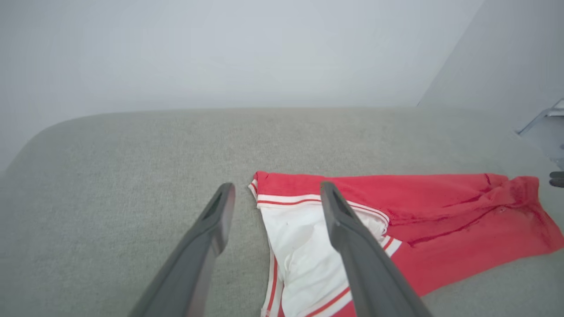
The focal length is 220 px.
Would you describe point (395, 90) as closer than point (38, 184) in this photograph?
No

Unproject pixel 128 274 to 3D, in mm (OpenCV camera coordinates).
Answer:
(-149, 119, 208)

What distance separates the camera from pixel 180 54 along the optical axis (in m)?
0.483

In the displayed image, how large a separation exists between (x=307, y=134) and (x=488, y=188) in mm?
308

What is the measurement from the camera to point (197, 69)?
0.517 metres

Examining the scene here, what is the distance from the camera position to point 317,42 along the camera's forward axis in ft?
1.758

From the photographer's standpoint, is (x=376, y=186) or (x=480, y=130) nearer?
(x=376, y=186)

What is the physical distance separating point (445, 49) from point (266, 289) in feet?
2.648

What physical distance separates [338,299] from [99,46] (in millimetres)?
608

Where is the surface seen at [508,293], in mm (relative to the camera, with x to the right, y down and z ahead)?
(293, 178, 255)

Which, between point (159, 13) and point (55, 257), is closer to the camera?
point (55, 257)

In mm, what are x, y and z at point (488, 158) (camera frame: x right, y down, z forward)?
(427, 10, 425)

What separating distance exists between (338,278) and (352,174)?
156 mm

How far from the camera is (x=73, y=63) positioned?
1.449 feet

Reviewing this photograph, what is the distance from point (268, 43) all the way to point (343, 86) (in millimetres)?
270

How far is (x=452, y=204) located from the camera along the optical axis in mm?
315

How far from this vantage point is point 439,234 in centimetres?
28.0

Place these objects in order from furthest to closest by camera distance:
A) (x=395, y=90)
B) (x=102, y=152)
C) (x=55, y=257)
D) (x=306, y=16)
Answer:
(x=395, y=90), (x=306, y=16), (x=102, y=152), (x=55, y=257)

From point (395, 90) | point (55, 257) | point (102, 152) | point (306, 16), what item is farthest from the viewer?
point (395, 90)

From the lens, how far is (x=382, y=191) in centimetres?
30.9

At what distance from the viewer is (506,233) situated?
0.973 ft

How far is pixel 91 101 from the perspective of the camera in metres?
0.509

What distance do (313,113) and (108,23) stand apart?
1.454ft
